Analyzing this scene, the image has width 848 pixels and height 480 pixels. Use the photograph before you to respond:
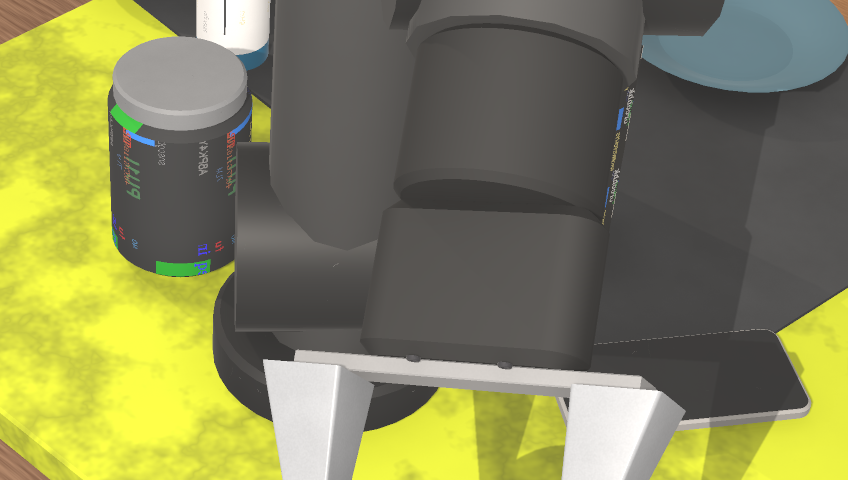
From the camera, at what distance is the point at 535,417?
1143 mm

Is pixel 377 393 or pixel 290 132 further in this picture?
pixel 377 393

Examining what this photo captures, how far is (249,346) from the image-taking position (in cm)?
111.9

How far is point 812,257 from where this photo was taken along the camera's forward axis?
1272 mm

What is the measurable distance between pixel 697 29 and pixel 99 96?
721 mm

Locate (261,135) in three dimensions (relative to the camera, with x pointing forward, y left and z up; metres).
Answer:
(1.330, 0.112, 0.072)

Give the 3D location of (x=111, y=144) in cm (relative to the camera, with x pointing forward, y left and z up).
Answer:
(116.9, 19.0, 5.8)

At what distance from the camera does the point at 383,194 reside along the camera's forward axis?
103.5cm

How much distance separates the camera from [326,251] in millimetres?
1056

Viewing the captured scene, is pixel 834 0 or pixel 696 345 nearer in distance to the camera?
pixel 696 345

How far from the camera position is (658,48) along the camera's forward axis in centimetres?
143.4

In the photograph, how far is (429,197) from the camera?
67.4 centimetres

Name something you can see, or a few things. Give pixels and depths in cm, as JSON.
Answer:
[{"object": "plate", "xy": [757, 46], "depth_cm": 145.1}]

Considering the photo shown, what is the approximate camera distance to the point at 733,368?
3.846 feet

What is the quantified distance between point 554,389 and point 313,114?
0.381 meters

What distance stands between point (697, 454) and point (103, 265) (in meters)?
0.389

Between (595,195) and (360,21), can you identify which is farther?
(360,21)

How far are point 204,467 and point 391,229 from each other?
45.2cm
